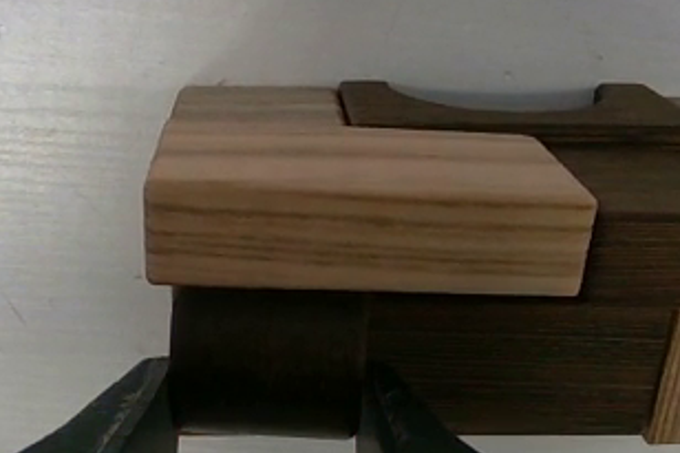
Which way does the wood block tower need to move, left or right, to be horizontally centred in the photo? left
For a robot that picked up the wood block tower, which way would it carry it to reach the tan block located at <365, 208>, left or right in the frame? left
